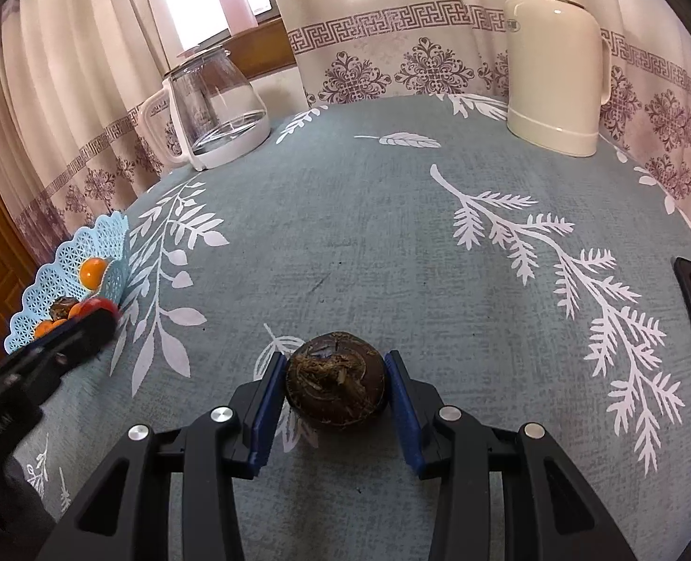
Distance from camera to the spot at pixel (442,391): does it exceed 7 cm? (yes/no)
Yes.
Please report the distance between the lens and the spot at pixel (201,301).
19.1 cm.
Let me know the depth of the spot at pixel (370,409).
9.9 cm.
